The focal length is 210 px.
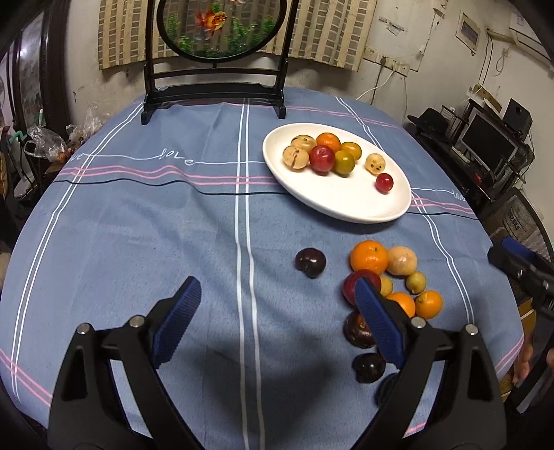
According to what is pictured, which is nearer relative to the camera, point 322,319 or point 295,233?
point 322,319

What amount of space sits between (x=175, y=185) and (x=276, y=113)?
344 millimetres

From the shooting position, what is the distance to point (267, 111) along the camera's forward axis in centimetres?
49.3

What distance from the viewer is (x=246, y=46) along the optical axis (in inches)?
14.92

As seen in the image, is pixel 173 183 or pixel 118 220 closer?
pixel 118 220

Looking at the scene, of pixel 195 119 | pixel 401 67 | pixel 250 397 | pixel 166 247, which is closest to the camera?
pixel 250 397

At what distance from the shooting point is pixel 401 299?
17.4cm

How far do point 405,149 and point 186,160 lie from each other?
1.667ft

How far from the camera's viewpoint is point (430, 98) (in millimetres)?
1007

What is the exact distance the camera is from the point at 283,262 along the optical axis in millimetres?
224

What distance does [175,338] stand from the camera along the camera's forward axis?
75 mm

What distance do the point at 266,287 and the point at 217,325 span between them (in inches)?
2.31

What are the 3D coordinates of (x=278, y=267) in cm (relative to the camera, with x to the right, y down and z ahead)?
(0.2, 4.9, 21.9)

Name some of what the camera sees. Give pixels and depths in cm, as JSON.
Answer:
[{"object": "bench", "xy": [121, 242], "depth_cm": 20.0}, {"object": "large orange", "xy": [369, 257], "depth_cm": 20.8}, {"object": "counter", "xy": [139, 225], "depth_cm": 21.8}, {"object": "pale yellow fruit", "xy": [402, 260], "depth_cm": 21.1}, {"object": "white plate", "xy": [350, 204], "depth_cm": 29.3}]

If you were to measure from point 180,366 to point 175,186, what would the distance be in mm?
214

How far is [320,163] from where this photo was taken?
0.304 m

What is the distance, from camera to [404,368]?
45 millimetres

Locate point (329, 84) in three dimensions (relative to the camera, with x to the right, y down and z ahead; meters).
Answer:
(0.302, -0.770, 1.013)
